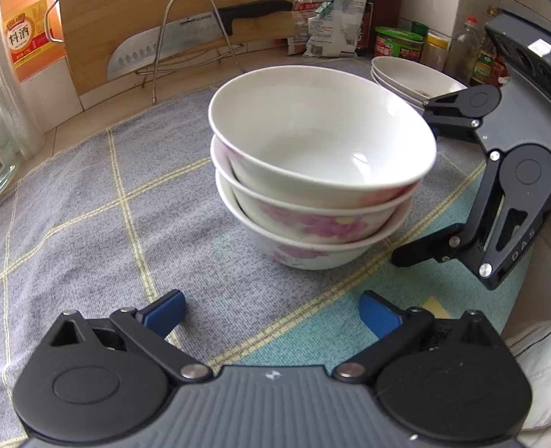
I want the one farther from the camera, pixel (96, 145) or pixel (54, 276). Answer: pixel (96, 145)
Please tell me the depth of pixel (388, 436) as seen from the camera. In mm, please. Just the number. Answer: 34
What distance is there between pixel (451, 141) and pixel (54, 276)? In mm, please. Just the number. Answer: 438
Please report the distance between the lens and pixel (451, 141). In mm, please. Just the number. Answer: 272
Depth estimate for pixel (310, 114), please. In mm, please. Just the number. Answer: 163
